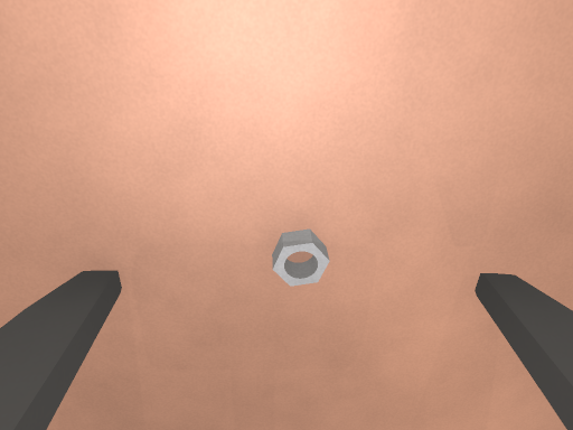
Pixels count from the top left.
**Question:** Could you estimate how far the surface at column 517, row 83 is from the camera? (Unit: millimetres) Number only.
**Answer:** 84

**Question:** Using depth, how far is the surface at column 129, row 302 from the nut located at column 301, row 269? (Unit: millimetres) Number only.
**Answer:** 51

**Question:** Which is more close to camera, the nut located at column 301, row 269 or the surface at column 139, row 420?
**Answer:** nut located at column 301, row 269

